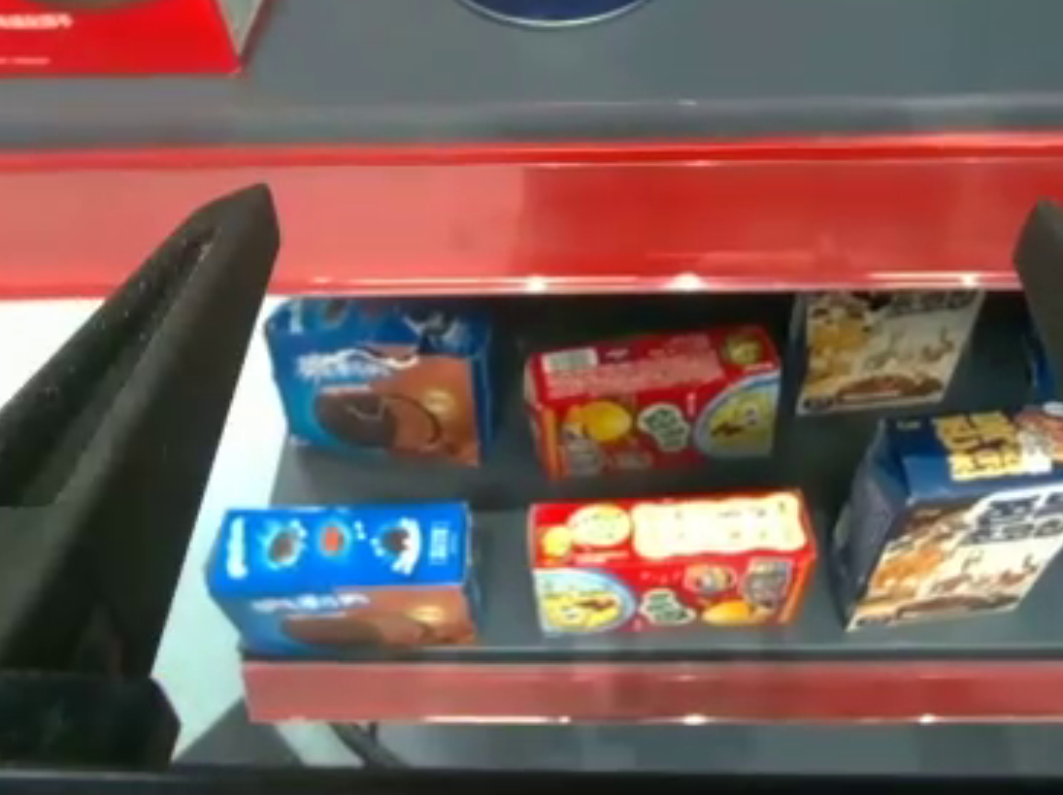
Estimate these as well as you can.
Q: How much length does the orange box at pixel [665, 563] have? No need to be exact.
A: 0.15 m end to end.
